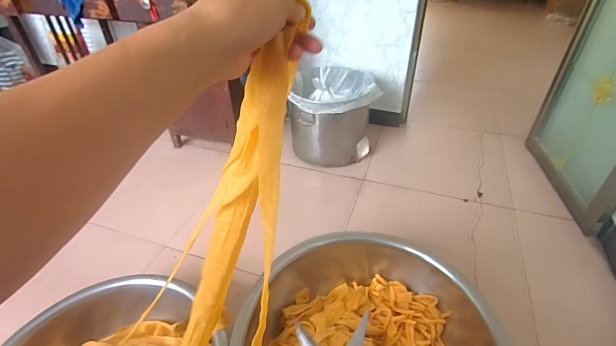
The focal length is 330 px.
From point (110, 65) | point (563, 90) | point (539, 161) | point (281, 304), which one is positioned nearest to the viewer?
point (110, 65)

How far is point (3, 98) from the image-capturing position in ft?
0.509

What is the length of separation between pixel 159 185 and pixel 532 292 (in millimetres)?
1698

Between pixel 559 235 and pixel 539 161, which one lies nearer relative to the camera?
pixel 559 235

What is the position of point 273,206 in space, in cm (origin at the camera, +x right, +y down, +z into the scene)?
(-3.9, 3.7, 36.5)

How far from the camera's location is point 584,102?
55.85 inches

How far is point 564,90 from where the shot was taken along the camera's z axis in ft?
5.214

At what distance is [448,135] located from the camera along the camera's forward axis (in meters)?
1.960

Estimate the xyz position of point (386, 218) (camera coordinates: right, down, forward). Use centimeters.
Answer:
(32.5, 18.8, 134.6)

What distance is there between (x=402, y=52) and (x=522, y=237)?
3.427ft

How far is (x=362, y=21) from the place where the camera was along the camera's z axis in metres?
1.689

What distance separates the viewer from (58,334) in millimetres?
881

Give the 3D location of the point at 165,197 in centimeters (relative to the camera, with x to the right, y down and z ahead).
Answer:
(-77.4, 13.2, 177.5)

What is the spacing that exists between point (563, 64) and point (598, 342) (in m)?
1.327

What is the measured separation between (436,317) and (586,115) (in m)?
1.164

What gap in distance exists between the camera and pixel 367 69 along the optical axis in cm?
181.6

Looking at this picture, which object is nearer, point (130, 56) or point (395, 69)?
point (130, 56)

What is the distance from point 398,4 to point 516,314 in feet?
4.578

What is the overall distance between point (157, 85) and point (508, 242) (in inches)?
54.23

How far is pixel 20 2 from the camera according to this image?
1361mm

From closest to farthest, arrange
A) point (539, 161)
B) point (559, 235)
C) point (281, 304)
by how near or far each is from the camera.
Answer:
1. point (281, 304)
2. point (559, 235)
3. point (539, 161)

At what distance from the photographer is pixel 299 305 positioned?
37.57 inches

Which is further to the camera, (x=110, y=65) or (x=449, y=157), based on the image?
(x=449, y=157)
